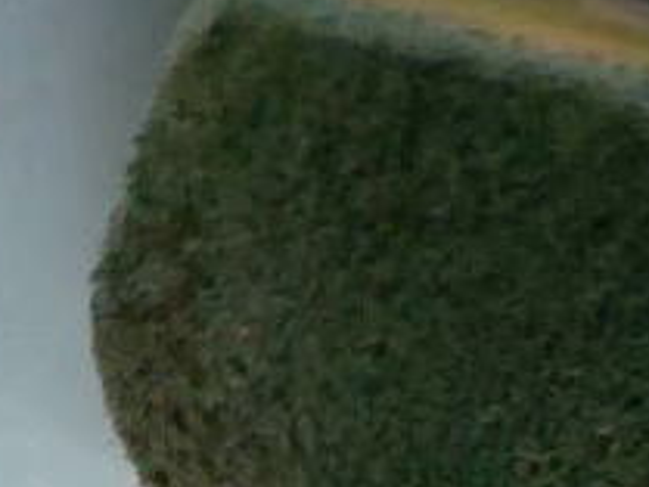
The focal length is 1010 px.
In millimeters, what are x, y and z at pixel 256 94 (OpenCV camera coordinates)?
(-5, -11, 77)

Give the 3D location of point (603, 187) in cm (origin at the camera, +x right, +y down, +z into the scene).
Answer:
(2.0, -0.4, 7.2)

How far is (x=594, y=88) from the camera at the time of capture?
70 millimetres

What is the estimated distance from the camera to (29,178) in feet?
0.35

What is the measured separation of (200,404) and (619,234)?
38mm

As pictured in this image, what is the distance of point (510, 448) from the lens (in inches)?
3.17

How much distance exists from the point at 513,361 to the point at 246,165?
0.03m

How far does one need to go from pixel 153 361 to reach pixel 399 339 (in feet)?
0.07

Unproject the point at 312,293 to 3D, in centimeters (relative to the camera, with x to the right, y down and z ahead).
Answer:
(-0.1, 0.4, 8.1)

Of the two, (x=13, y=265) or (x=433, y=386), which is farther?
(x=13, y=265)

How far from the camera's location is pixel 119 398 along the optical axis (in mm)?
90

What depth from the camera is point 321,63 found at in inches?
2.96

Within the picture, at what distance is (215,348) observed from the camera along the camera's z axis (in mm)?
85

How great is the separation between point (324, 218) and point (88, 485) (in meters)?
0.05

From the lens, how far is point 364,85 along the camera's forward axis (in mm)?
75

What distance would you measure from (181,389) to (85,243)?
25 mm

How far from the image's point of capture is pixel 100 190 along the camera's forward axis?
104mm

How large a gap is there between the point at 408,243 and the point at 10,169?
0.05m

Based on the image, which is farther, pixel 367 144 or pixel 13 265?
pixel 13 265

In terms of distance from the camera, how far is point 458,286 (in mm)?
77
